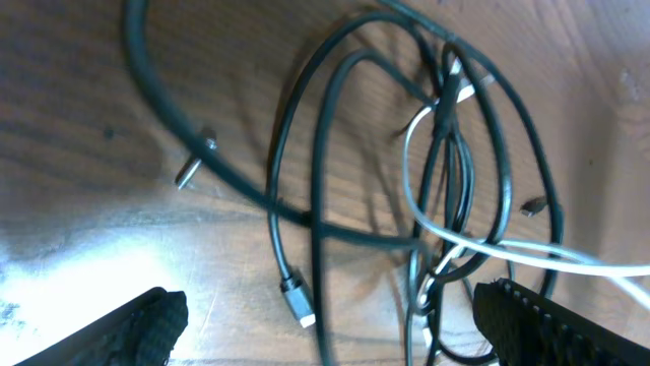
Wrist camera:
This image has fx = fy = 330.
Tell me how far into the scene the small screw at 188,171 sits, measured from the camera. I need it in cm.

~12.9 centimetres

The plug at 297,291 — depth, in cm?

~16.6 centimetres

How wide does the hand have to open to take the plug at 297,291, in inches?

~0.5 inches

